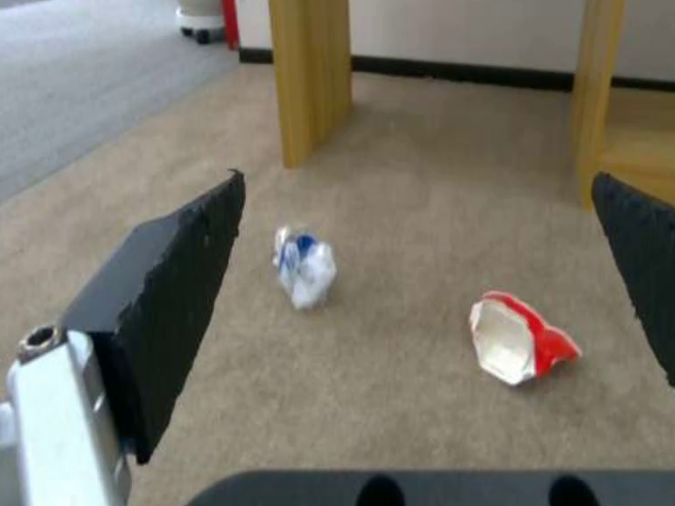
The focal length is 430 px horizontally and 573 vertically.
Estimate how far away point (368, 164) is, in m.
1.07
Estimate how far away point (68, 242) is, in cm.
84.4
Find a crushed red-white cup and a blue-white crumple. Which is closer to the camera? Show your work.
Crushed red-white cup: pixel (517, 338), depth ≈ 56.9 cm
Blue-white crumple: pixel (304, 269), depth ≈ 68.1 cm
Depths: 56.9 < 68.1
Closer: crushed red-white cup
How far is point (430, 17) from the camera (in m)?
1.54
